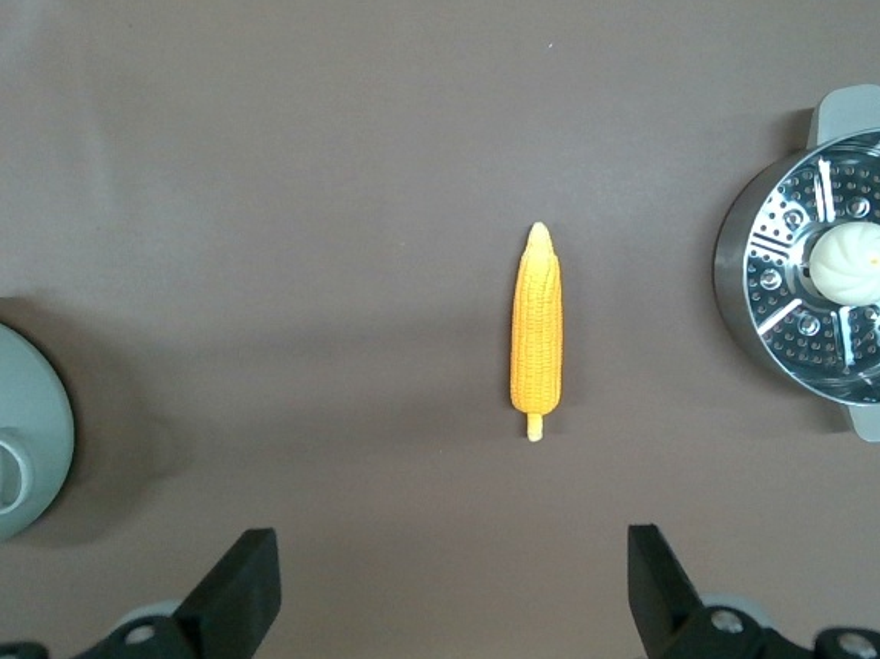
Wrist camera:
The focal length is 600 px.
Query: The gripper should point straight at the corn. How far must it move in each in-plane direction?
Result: 2.1 inches right / 0.7 inches up.
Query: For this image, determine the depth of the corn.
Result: 21.5 inches.
